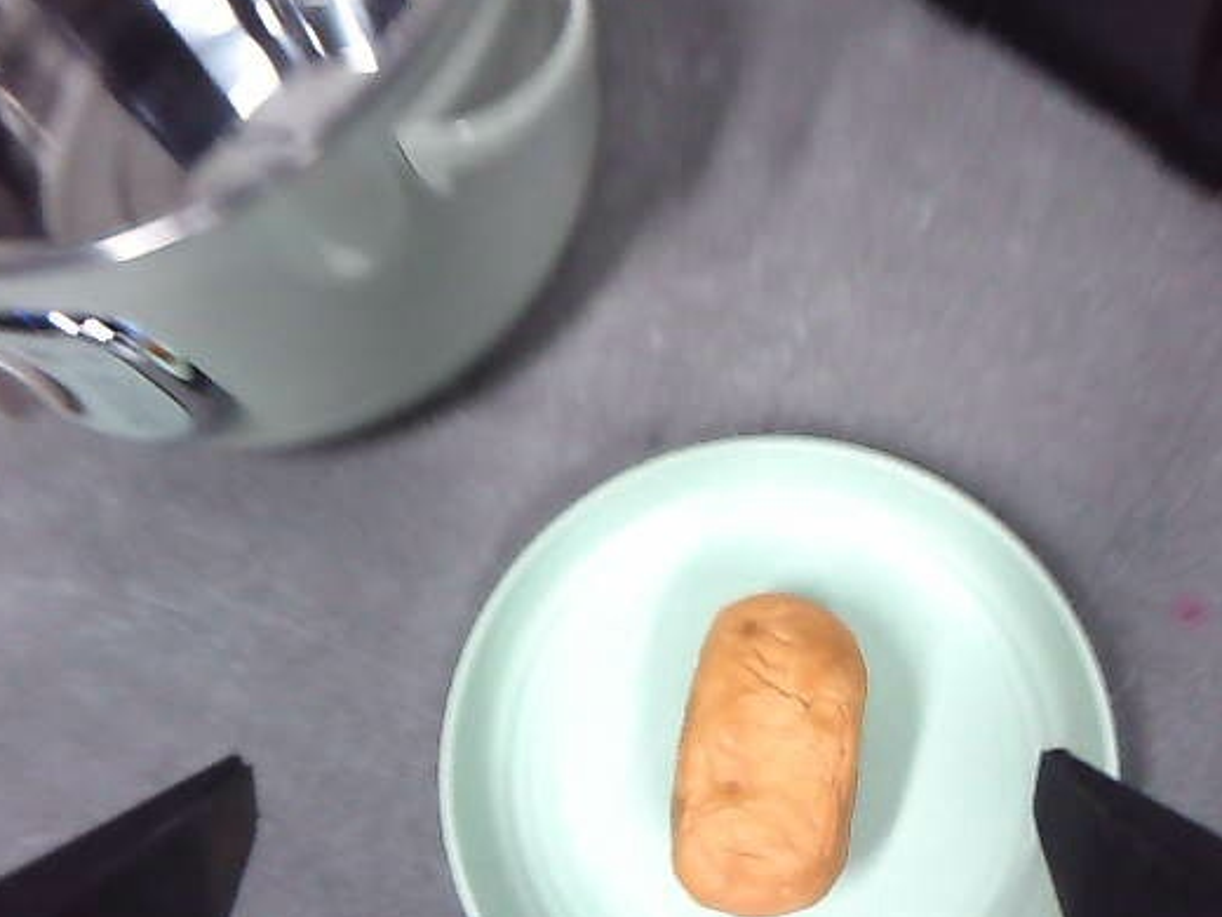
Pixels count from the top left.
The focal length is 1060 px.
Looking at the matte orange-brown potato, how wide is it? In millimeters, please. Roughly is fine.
Around 49 mm
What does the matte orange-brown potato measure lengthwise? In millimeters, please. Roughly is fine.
Around 89 mm
